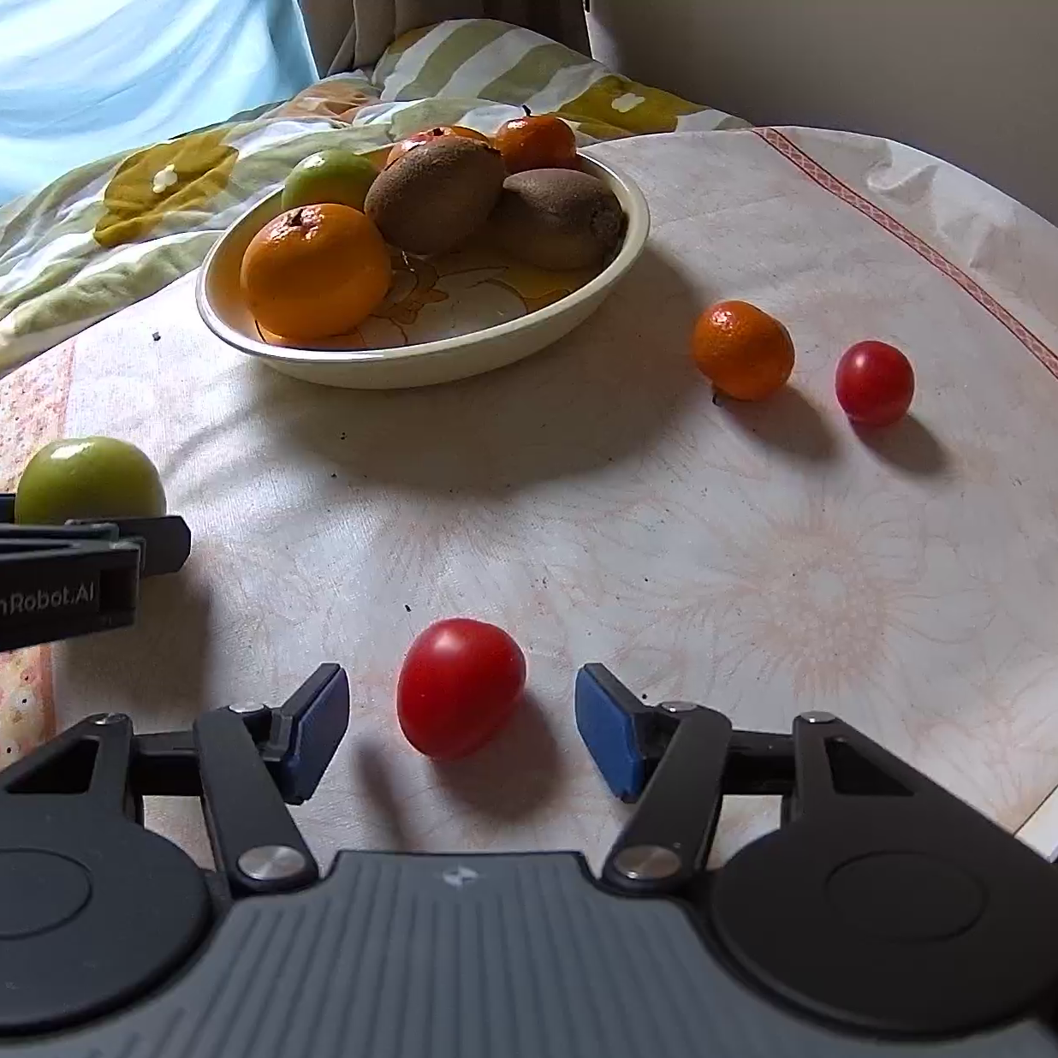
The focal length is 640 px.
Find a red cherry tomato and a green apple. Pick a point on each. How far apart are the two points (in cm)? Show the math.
Red cherry tomato: at (459, 689), depth ~ 13.0 cm
Green apple: at (88, 477), depth ~ 17.6 cm
Offset in the image plane ~ 12.6 cm
Depth offset = 17.6 - 13.0 = 4.6 cm
Straight-line distance = sqrt(offset in the image plane**2 + depth offset**2) = sqrt(12.6**2 + 4.6**2) = 13.4 cm
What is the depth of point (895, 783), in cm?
6.4
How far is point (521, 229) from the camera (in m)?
0.244
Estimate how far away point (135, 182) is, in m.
0.804
